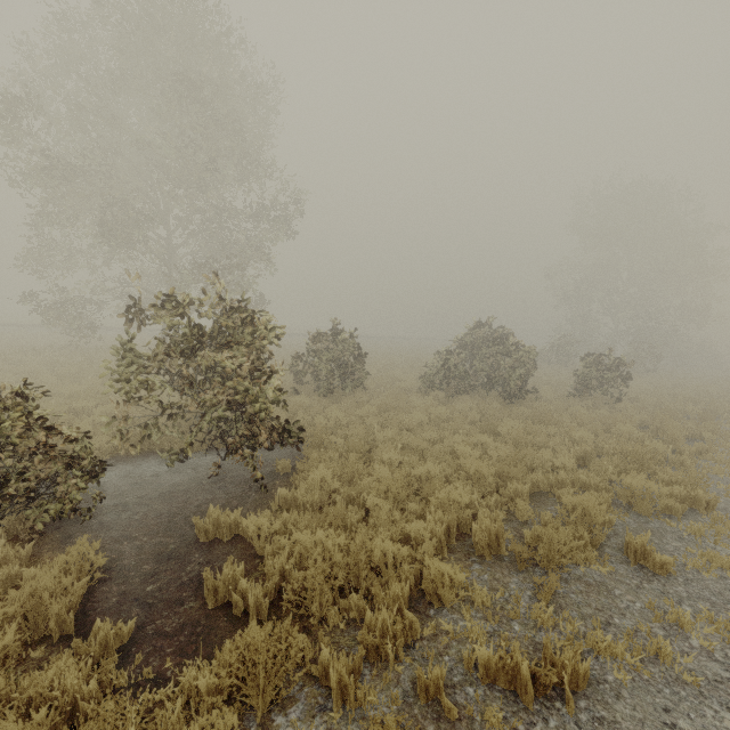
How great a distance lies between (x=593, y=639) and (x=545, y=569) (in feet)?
3.80

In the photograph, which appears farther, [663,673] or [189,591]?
[189,591]

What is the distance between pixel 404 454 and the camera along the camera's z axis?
816cm

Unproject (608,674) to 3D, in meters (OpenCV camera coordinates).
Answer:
(2.26, 2.87, 3.38)

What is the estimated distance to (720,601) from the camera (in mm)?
4445

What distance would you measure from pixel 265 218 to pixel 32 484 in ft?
58.2

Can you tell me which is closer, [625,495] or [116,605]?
[116,605]

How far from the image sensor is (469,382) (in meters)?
16.2

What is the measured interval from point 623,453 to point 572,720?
22.8ft

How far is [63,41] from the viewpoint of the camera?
699 inches

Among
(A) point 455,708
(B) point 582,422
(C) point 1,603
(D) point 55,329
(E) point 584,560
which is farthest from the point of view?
(D) point 55,329

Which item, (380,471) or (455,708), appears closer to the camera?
(455,708)

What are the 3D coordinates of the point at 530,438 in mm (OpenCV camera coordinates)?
(4401, 1951, 9680)

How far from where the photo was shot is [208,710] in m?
2.94

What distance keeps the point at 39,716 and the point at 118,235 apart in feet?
62.8

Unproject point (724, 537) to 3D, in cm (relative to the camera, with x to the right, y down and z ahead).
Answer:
(584, 280, 592)

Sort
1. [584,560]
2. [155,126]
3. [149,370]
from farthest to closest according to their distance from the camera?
[155,126] → [149,370] → [584,560]

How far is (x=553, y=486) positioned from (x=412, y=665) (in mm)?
5153

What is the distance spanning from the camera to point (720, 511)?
22.4 ft

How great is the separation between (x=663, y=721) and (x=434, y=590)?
2.05 metres

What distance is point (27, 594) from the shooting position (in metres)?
3.48

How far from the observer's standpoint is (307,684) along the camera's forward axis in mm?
3156
